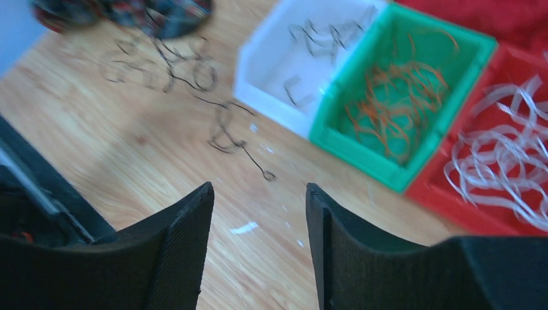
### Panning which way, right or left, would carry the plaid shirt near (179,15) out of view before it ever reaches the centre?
right

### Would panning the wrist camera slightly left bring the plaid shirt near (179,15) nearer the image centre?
yes

